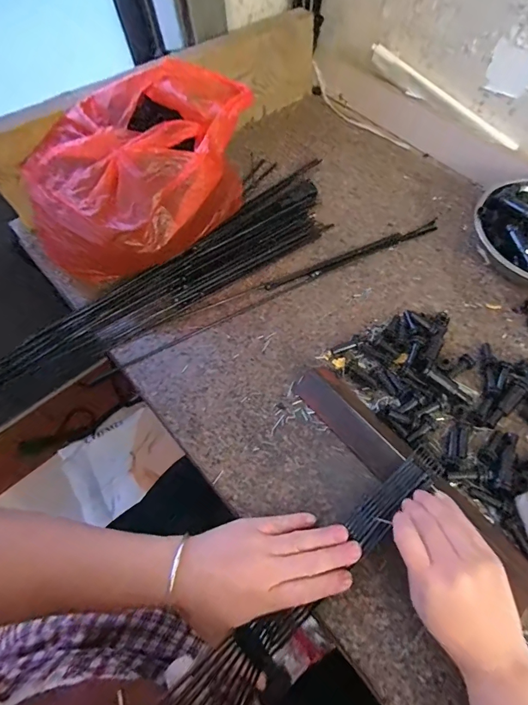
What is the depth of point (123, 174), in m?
0.412
